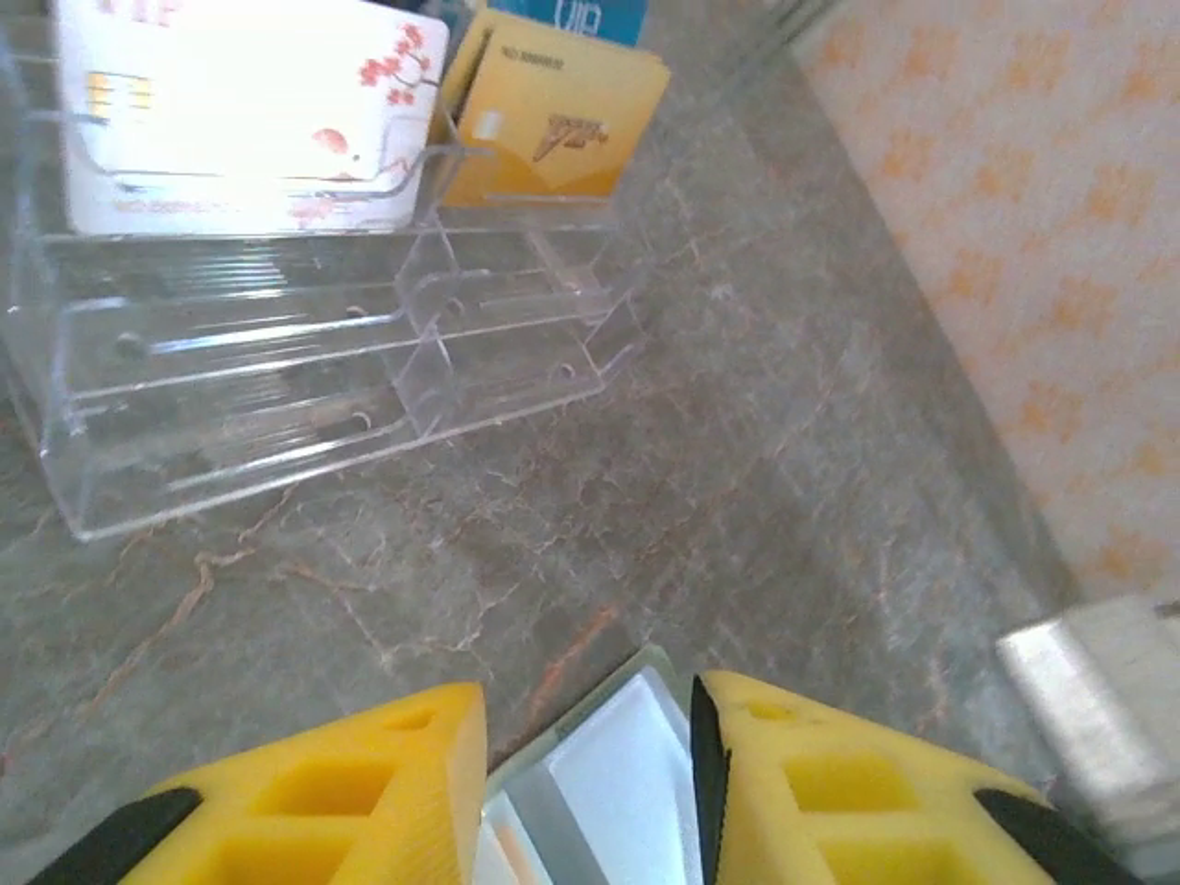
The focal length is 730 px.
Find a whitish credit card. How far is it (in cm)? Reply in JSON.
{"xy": [242, 111], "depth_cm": 15.3}
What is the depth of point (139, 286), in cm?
18.2
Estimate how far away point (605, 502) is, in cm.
28.3
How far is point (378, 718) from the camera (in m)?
0.079
